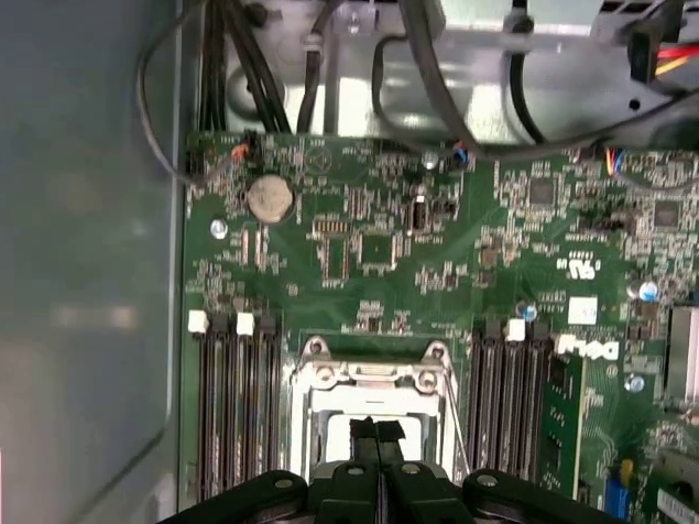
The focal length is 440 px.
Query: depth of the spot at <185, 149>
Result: ~19.5 cm.
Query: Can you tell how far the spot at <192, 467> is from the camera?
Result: ~20.1 cm.
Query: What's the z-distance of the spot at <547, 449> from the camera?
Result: ~18.9 cm.
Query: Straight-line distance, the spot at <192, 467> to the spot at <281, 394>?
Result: ~5.5 cm.
